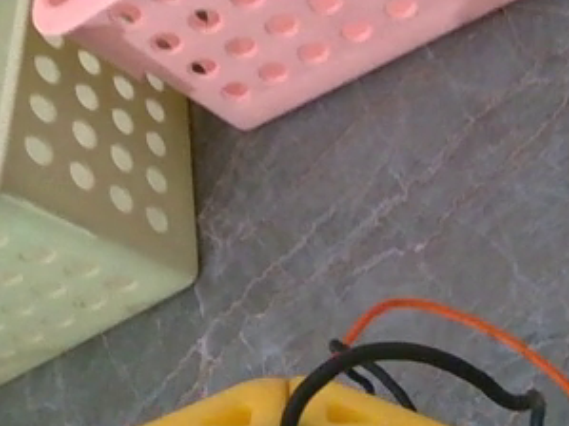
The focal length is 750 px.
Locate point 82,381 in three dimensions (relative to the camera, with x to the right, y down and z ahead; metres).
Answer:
(-0.068, 0.056, 0.260)

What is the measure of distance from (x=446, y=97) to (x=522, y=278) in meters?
0.06

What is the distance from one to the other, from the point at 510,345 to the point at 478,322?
11mm

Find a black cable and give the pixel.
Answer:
(434,352)

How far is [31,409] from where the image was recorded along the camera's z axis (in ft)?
0.89

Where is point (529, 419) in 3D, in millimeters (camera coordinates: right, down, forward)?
(52, 44, 163)

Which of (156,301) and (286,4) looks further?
(156,301)

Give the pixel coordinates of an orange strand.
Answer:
[526,350]

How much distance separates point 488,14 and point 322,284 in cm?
9.1

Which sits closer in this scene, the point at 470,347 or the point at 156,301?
the point at 470,347

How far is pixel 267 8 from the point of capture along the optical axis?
0.20 m

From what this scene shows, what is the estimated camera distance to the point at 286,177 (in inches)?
9.31

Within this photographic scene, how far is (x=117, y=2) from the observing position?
17.8 cm

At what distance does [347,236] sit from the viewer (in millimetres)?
213

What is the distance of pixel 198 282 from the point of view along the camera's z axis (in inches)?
9.56

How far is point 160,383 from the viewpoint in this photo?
23.7cm

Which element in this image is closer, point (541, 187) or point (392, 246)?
point (541, 187)

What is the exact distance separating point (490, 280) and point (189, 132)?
135mm

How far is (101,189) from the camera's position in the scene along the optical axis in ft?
0.70
